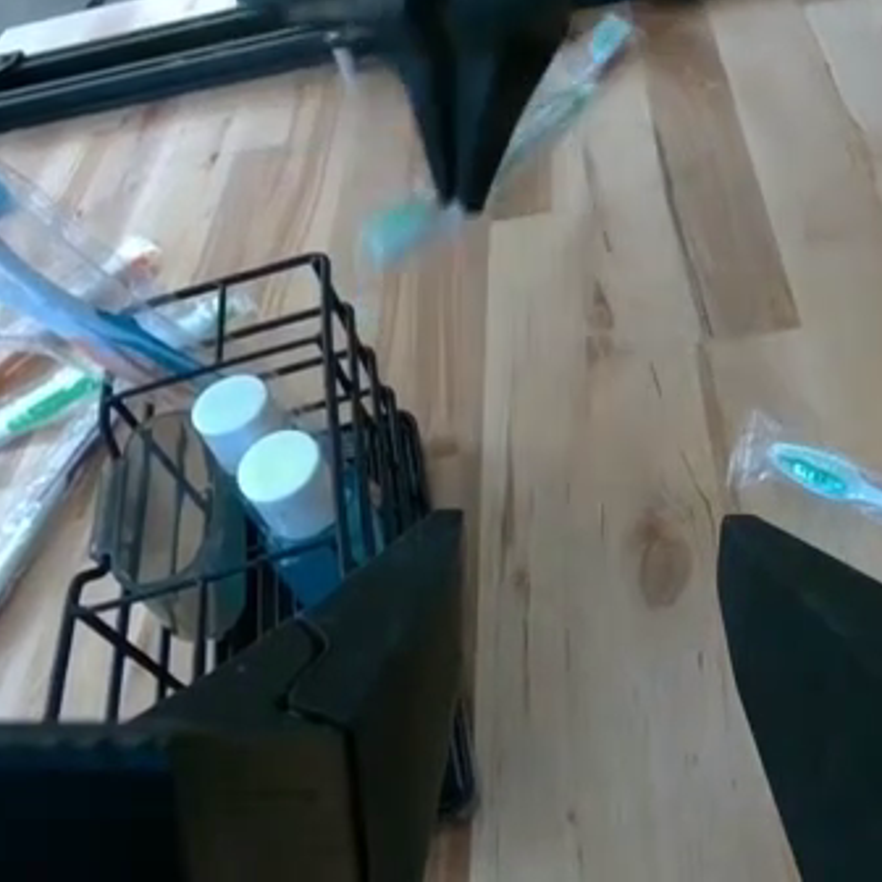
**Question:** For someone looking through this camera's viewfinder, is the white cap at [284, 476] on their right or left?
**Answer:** left

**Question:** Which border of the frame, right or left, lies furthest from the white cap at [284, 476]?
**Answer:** right

